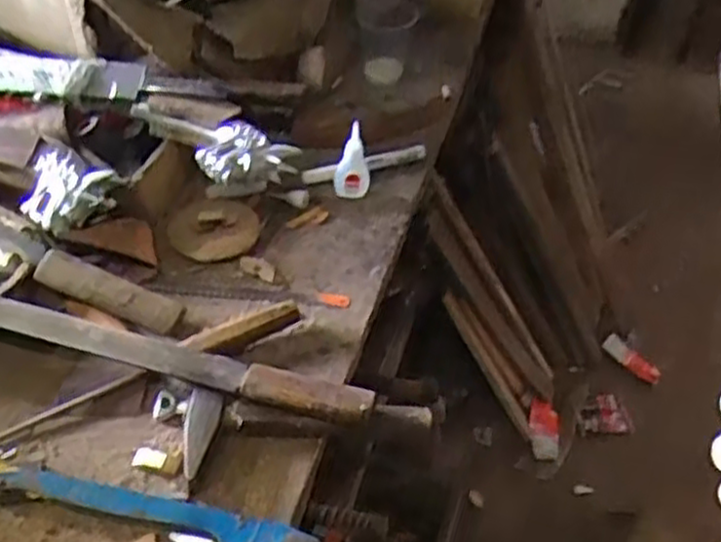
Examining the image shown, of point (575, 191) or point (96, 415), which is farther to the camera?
point (575, 191)

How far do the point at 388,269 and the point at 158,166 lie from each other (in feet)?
0.808

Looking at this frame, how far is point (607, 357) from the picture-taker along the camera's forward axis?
1.611 metres

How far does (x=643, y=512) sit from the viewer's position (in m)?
1.341

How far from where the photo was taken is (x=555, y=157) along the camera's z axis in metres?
1.368

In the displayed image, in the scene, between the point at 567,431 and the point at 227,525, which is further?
the point at 567,431

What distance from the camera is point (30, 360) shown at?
0.633 m

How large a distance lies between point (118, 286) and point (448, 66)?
0.615 meters

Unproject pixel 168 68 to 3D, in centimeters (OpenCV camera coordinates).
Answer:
(-20.0, -21.0, 78.7)

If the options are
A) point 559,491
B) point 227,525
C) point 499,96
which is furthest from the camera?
point 559,491

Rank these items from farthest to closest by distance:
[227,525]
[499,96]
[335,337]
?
1. [499,96]
2. [335,337]
3. [227,525]

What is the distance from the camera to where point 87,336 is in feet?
1.974

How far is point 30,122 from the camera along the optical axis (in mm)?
724

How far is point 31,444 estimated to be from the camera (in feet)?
1.906

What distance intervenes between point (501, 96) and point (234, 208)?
0.651 metres

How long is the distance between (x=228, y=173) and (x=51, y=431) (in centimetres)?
26.0

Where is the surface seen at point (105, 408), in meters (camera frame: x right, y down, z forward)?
(-0.204, 0.110, 0.606)

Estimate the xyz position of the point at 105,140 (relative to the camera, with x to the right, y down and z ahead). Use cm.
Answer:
(-25.2, -12.8, 74.9)

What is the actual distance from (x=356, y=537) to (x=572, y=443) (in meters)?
0.670

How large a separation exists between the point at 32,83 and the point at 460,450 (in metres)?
0.963

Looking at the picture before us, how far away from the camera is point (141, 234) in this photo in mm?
740

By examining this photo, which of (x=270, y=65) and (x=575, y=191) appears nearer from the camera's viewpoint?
(x=270, y=65)

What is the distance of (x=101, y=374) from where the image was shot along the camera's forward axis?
614 mm
